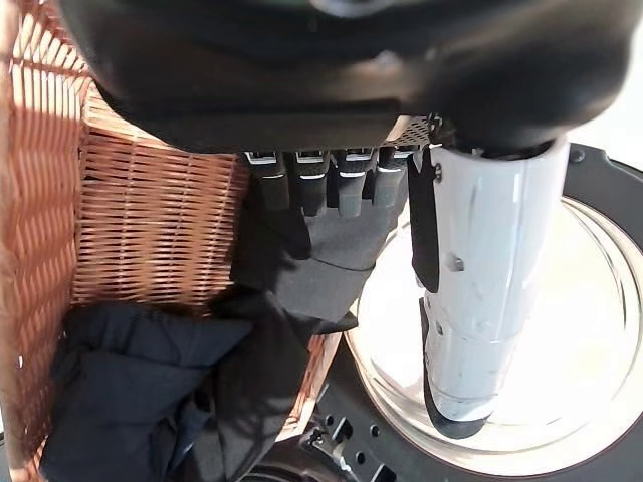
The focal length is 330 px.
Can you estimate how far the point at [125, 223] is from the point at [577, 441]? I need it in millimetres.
Approx. 329 millimetres.
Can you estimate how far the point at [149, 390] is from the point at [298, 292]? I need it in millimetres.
Approx. 112 millimetres.
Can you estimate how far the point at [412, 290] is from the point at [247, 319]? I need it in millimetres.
Approx. 196 millimetres.
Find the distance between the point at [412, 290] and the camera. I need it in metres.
Approx. 0.373 metres.
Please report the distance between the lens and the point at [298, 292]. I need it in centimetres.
Approx. 22.6 centimetres.
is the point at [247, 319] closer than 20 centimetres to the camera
Nope.
